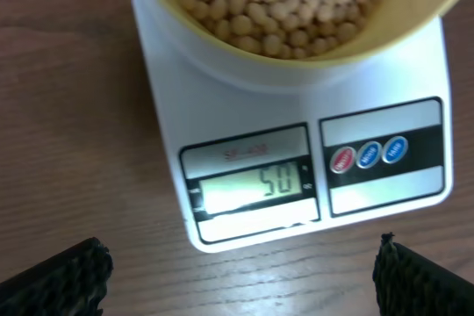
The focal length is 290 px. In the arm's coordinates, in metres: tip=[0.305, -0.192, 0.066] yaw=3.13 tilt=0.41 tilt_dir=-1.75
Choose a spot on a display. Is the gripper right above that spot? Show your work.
Display: at (244, 188)
Going straight down, the gripper lands at: (235, 214)
Error right in the picture ~ 0.005 m
Error up in the picture ~ 0.015 m
Picture right, in the arm's axes = (cos(yaw), sin(yaw)) = (cos(3.13), sin(3.13)) = (-1.000, 0.012)
Picture up, in the arm's axes = (-sin(yaw), cos(yaw)) = (-0.012, -1.000)
Move = error right * picture right + error up * picture up = 0.005 * (-1.000, 0.012) + 0.015 * (-0.012, -1.000) = (-0.005, -0.015) m
Target = tip + move = (0.305, -0.192) + (-0.005, -0.015) = (0.300, -0.207) m
Length of the move = sqrt((-0.005)**2 + (-0.015)**2) = 0.016 m
Lined up (within 0.02 m)? 0.016 < 0.02, so yes
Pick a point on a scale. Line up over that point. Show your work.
Scale: at (300, 162)
Going straight down, the gripper lands at: (235, 214)
Error right in the picture ~ 0.035 m
Error up in the picture ~ 0.029 m
Picture right, in the arm's axes = (cos(yaw), sin(yaw)) = (cos(3.13), sin(3.13)) = (-1.000, 0.012)
Picture up, in the arm's axes = (-sin(yaw), cos(yaw)) = (-0.012, -1.000)
Move = error right * picture right + error up * picture up = 0.035 * (-1.000, 0.012) + 0.029 * (-0.012, -1.000) = (-0.035, -0.029) m
Target = tip + move = (0.305, -0.192) + (-0.035, -0.029) = (0.270, -0.221) m
Length of the move = sqrt((-0.035)**2 + (-0.029)**2) = 0.045 m
Lined up before the move (within 0.02 m)? 0.045 >= 0.02, so no
